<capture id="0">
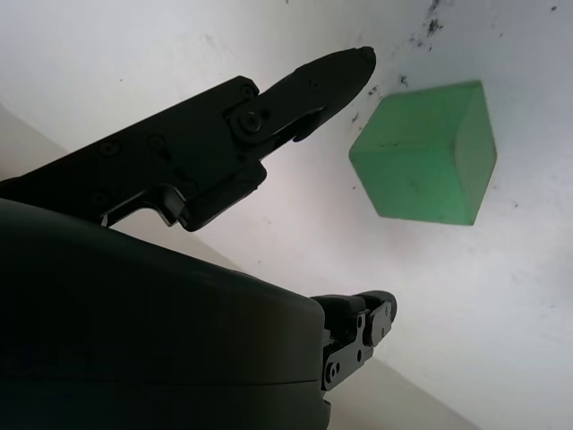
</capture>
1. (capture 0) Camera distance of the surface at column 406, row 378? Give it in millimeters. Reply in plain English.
Estimated at 645 millimeters.
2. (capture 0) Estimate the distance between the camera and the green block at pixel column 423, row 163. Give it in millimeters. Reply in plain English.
Depth: 148 millimeters.
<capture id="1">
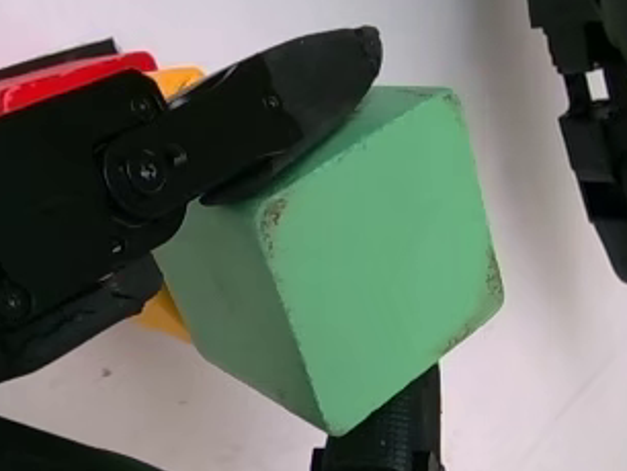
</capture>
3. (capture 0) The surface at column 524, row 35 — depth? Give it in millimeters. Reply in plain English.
The depth is 134 millimeters.
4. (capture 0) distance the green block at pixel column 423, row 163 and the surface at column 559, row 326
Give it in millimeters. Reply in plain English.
Close to 223 millimeters.
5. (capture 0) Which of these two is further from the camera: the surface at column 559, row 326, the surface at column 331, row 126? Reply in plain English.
The surface at column 559, row 326, it's more distant.
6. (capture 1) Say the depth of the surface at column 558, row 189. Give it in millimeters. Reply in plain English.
I'd estimate 461 millimeters.
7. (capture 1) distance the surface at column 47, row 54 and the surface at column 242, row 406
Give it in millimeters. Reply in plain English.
Just about 157 millimeters.
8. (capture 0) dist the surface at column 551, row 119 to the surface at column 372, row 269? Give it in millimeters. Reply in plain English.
About 237 millimeters apart.
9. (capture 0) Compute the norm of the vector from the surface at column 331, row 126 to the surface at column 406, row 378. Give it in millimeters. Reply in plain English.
About 578 millimeters.
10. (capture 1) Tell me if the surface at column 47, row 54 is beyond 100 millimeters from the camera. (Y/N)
Y
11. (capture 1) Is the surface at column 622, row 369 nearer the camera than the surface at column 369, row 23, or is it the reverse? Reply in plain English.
The surface at column 369, row 23 is in front.
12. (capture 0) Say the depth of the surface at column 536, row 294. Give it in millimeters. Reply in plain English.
The depth is 253 millimeters.
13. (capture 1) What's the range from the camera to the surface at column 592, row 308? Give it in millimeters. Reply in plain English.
Its depth is about 504 millimeters.
